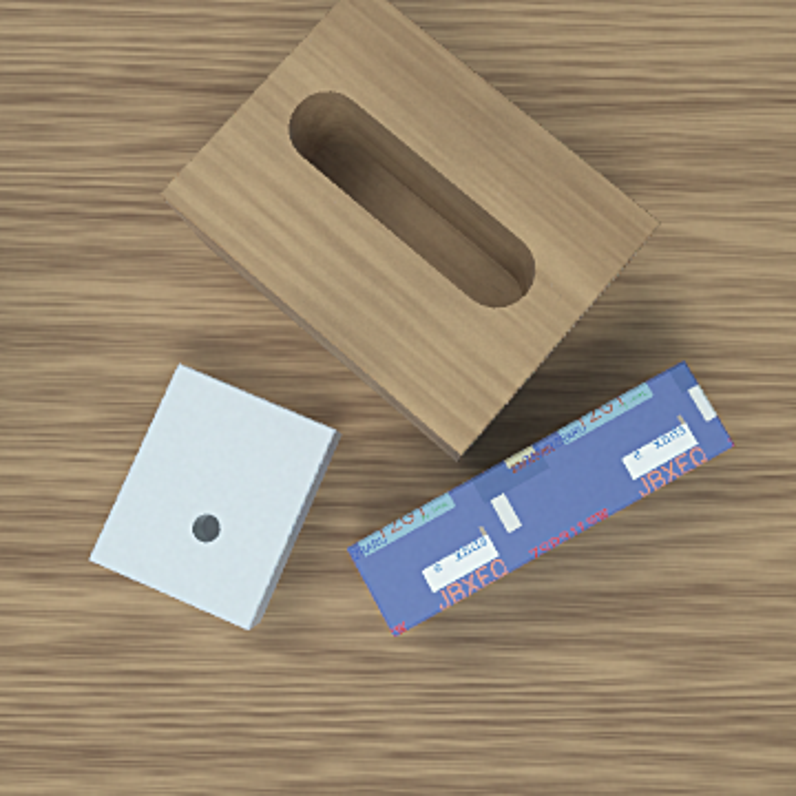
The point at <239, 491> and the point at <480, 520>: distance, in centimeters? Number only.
7
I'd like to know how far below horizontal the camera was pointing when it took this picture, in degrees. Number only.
83
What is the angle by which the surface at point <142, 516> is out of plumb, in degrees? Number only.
90
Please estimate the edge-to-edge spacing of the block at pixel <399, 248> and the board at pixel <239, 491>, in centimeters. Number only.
2
